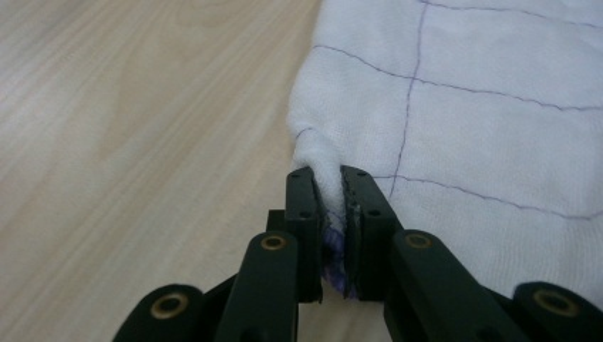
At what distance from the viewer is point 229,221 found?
11.6cm

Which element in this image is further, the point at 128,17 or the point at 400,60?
the point at 128,17

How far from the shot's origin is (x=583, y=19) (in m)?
0.141

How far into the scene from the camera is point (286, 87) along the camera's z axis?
13.5 cm

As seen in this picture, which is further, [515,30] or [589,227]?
[515,30]

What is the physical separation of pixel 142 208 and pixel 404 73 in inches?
4.64

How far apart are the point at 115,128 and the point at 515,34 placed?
0.180 metres

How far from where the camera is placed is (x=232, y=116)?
133 mm

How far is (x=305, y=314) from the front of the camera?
103mm

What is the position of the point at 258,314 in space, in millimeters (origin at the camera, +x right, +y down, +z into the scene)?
(-7, 23, 50)

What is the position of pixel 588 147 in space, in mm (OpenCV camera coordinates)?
(97, -8, 104)

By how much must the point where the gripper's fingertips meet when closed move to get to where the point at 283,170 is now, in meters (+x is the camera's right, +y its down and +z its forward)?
(-0.016, -0.008, 0.006)

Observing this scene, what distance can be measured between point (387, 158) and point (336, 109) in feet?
0.090

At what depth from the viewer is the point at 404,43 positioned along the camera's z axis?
0.135 m

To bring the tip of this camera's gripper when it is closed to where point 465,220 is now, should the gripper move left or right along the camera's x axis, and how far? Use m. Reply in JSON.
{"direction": "right", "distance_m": 0.042}

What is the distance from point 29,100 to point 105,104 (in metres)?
0.036

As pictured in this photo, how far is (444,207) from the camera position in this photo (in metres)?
0.098

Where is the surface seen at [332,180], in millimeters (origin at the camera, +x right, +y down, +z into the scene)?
(10, 3, 98)

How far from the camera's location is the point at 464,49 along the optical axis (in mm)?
133

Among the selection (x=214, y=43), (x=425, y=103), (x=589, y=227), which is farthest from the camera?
(x=214, y=43)

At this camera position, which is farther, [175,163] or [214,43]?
[214,43]

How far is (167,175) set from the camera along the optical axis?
4.87 inches

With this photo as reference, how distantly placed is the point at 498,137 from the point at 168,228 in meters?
0.125

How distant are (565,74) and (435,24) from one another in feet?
0.182

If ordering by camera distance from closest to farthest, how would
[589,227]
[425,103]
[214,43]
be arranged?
[589,227] → [425,103] → [214,43]

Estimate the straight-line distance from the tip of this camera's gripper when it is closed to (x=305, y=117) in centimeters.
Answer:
2.8

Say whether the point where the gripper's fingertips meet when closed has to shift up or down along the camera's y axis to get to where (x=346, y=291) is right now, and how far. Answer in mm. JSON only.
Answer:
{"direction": "down", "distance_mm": 30}
